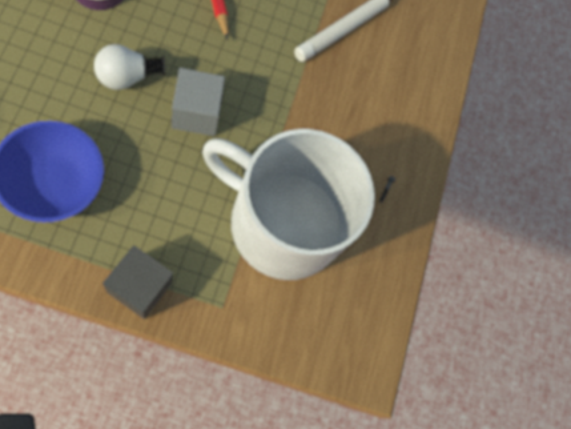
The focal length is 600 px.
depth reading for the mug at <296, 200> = 48cm
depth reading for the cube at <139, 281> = 41cm
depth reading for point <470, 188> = 124cm
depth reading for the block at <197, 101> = 46cm
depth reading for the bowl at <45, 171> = 45cm
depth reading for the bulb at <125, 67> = 46cm
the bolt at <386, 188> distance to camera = 50cm
